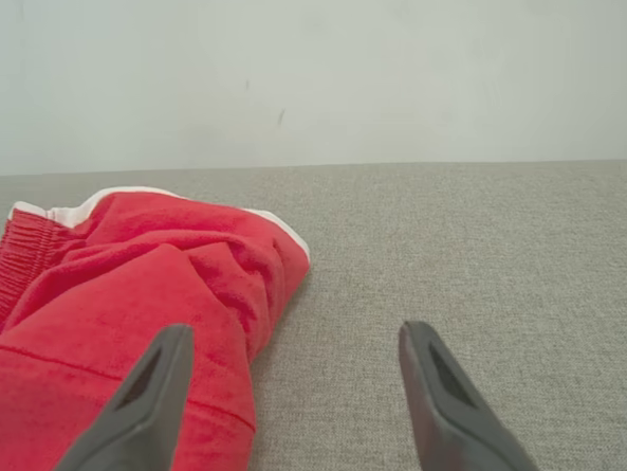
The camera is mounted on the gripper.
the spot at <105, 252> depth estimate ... 20.0 cm.
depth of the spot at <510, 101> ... 57.5 cm.
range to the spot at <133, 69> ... 61.2 cm.
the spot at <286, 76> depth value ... 59.5 cm.
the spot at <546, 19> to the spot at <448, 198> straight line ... 28.9 cm.
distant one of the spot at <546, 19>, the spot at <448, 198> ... The spot at <546, 19>.
